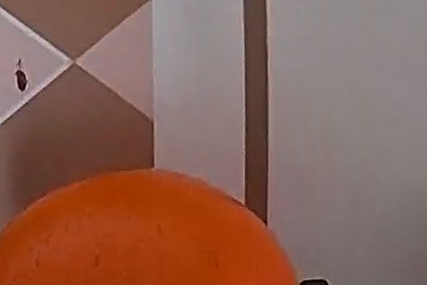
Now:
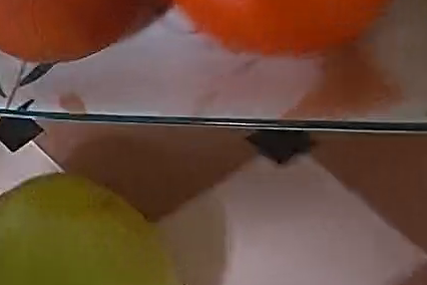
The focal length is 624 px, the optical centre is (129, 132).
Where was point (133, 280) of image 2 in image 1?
out of view
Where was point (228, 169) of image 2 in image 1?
out of view
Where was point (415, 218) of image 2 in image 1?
out of view
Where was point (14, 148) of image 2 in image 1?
out of view
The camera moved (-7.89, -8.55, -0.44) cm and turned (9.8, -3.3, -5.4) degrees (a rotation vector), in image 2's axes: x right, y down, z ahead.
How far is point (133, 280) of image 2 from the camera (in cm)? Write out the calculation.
Same point in image 1: out of view, so can't triangulate
Estimated depth ≈ 13.7 cm
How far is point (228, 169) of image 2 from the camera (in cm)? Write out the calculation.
Same point in image 1: out of view, so can't triangulate
Estimated depth ≈ 17.4 cm
